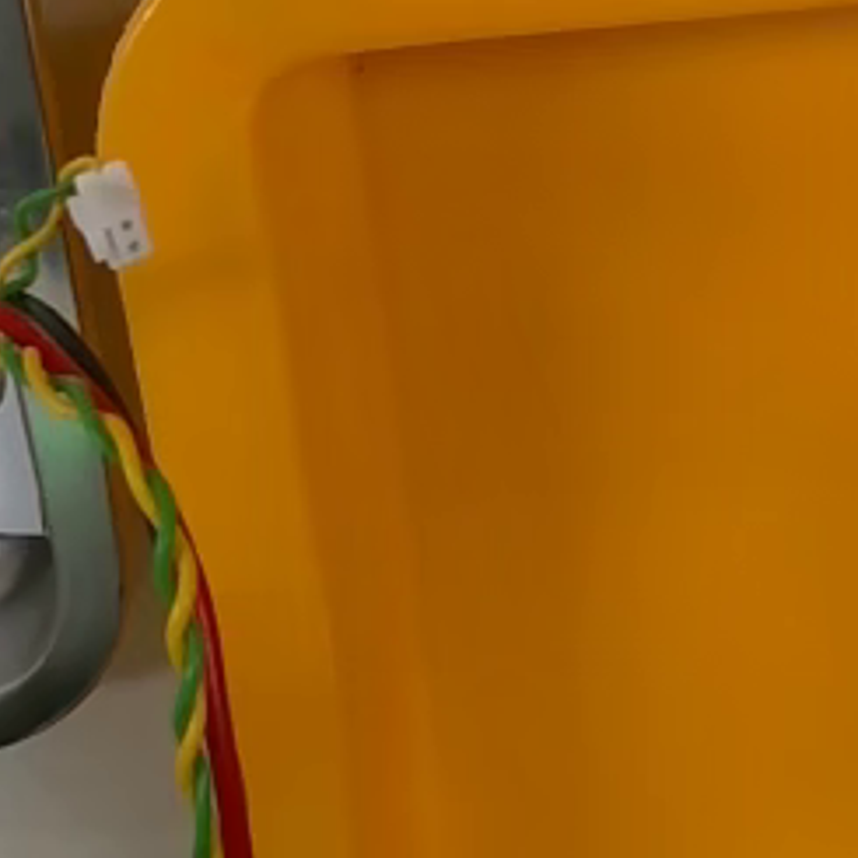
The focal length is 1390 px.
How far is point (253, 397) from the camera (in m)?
0.149
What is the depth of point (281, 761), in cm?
16.8
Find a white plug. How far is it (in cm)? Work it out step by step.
Location: (106, 215)
Opposite edges: (93, 162), (120, 271)
Apparent span = √((120 − 93)² + (271 − 162)²) = 112 px
Actual span ≈ 1.1 cm
Distance from the camera = focal length × actual span ÷ apparent span = 1390 × 1.1 ÷ 112 = 13.7 cm
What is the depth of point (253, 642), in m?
0.161
